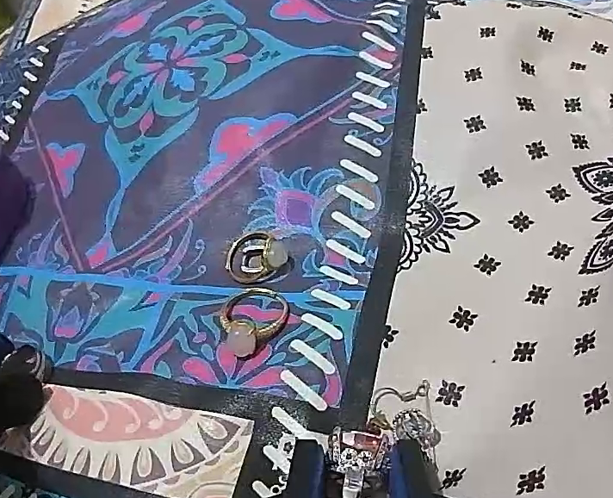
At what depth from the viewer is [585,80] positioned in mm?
168

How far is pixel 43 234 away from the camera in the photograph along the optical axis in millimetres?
200

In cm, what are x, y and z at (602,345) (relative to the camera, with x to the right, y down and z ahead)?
(6.4, 1.9, 10.1)

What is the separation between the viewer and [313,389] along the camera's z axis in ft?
0.435

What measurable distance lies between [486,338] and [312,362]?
4.7 centimetres

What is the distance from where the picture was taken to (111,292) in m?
0.173

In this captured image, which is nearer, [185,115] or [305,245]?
[305,245]

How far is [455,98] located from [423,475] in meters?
0.131

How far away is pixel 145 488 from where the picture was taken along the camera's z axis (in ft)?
0.399

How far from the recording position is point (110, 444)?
0.133m

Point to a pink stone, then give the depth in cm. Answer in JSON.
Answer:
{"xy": [358, 448], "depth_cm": 12.0}

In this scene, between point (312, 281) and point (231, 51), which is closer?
point (312, 281)

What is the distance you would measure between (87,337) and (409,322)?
4.01 inches

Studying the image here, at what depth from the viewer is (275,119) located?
7.60 inches

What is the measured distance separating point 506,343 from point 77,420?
0.403ft

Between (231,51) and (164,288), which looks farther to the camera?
(231,51)

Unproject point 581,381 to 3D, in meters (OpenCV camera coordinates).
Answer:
(0.058, 0.026, 0.099)

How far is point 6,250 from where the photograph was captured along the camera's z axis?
199mm
